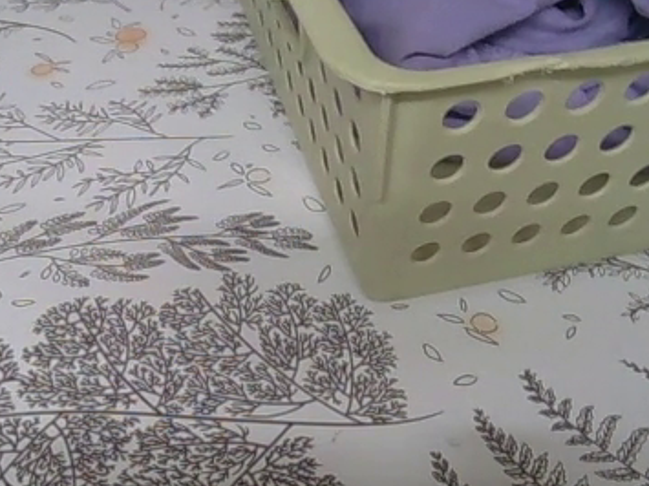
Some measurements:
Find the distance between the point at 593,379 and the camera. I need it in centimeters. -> The camera is 19.9 cm from the point at 593,379.
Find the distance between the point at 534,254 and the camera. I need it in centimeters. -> The camera is 21.9 cm from the point at 534,254.
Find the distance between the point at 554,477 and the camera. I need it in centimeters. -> The camera is 17.7 cm from the point at 554,477.
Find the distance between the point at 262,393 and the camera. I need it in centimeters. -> The camera is 19.0 cm from the point at 262,393.
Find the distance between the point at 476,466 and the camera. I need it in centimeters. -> The camera is 17.8 cm from the point at 476,466.
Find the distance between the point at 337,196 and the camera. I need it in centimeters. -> The camera is 21.8 cm from the point at 337,196.
